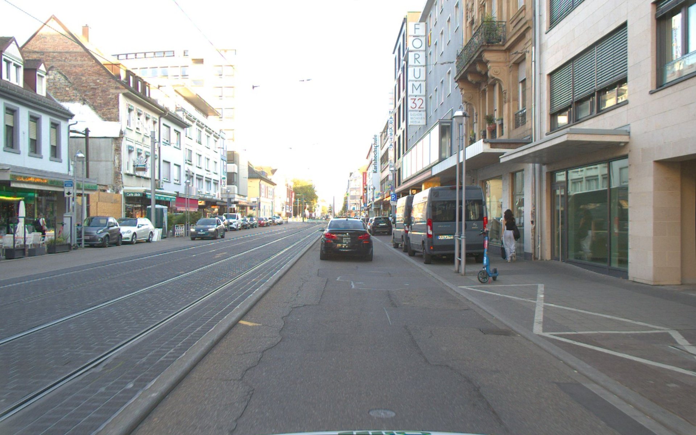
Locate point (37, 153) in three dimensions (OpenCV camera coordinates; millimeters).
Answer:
(-17257, -3132, 31903)

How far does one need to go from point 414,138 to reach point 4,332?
154ft

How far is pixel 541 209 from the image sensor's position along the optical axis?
1955 cm

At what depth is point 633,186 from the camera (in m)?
13.7

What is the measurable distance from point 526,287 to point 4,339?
10178 mm

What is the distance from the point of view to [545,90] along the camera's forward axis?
63.6 feet

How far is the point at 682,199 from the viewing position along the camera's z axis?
1296 cm

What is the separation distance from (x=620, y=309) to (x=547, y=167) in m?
10.2

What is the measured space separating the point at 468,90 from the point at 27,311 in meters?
23.2

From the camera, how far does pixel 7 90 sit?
29.0 m

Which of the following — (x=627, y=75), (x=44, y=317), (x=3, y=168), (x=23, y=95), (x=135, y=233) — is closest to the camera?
(x=44, y=317)

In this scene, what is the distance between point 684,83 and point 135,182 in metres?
42.2

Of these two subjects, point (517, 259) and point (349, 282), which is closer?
point (349, 282)

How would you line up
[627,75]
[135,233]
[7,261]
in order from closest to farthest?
[627,75], [7,261], [135,233]

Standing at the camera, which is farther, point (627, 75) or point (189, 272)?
point (189, 272)

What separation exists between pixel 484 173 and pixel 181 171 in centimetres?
4043

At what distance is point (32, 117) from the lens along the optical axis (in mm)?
31044

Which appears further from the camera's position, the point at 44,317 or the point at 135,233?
the point at 135,233

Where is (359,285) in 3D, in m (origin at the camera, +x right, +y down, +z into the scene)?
(0.15, 1.59, 13.69)

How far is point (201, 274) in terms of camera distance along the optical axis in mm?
15117

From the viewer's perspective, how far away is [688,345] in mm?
7185

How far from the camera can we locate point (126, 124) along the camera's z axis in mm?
44648

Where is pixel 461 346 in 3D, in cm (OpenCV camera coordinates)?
(135, 157, 732)
